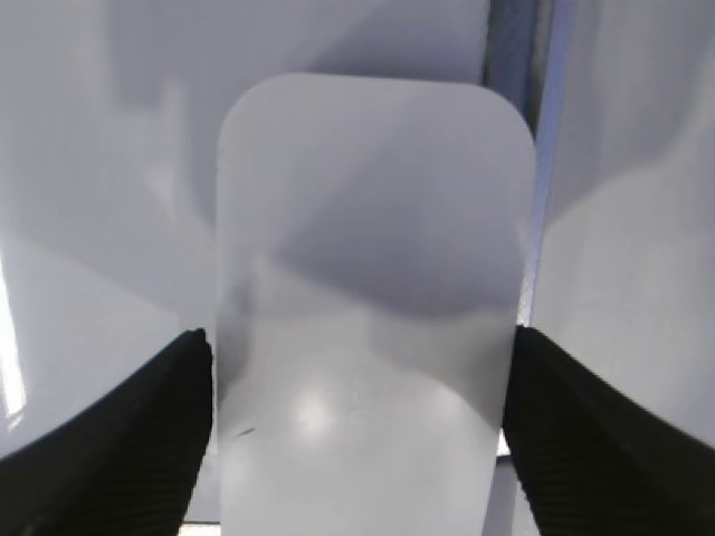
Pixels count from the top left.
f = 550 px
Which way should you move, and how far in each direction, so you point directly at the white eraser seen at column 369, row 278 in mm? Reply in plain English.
Translate 3 millimeters to the right and 24 millimeters up.
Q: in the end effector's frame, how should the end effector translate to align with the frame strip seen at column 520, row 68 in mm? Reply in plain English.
Just 39 millimeters to the right and 58 millimeters up.
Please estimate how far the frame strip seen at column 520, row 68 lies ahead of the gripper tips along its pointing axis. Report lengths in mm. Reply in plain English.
Approx. 31 millimeters.
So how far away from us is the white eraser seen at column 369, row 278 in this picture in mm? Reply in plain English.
I'd say 106 millimeters.
